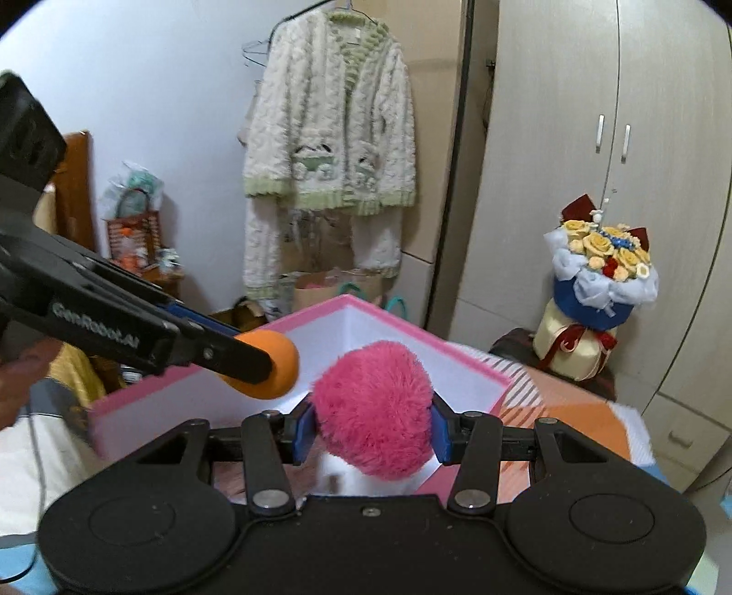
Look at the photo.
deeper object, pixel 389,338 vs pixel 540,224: Pixel 540,224
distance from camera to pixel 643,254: 526 millimeters
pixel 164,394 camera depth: 250 millimeters
